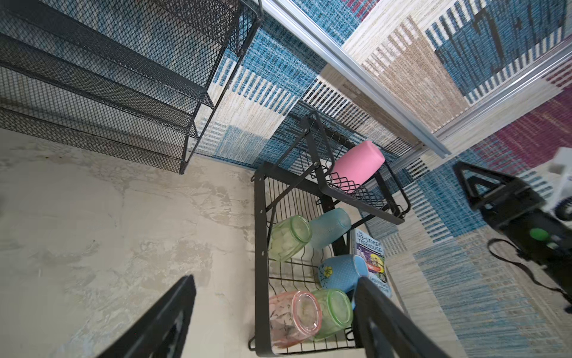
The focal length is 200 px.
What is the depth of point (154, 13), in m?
0.325
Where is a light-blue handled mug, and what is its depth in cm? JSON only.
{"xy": [340, 270], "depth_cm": 48.8}
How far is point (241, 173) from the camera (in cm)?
60.0
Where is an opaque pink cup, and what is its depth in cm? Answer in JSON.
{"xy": [358, 164], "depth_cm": 43.8}
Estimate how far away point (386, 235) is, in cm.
84.1
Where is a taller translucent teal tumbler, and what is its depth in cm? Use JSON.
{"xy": [332, 224], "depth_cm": 52.4}
